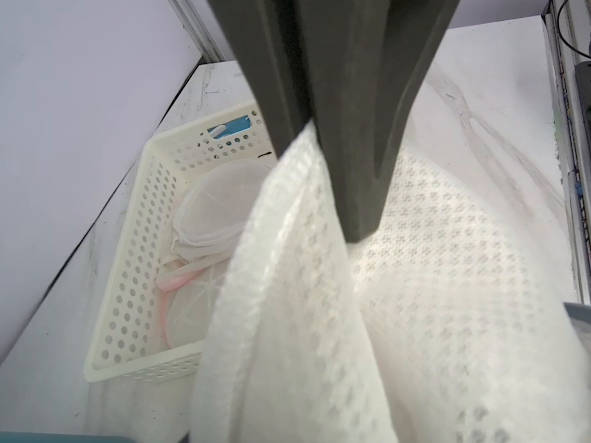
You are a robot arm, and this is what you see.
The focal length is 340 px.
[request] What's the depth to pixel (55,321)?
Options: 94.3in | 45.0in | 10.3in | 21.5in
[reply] 21.5in
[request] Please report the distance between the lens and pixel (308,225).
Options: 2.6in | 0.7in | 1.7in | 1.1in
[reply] 2.6in
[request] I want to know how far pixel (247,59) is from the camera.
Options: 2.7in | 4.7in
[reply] 2.7in
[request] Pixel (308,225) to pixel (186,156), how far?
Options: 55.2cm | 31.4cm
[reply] 55.2cm
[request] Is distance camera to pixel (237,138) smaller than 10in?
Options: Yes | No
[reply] No
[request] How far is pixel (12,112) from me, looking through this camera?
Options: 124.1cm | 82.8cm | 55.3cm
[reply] 55.3cm
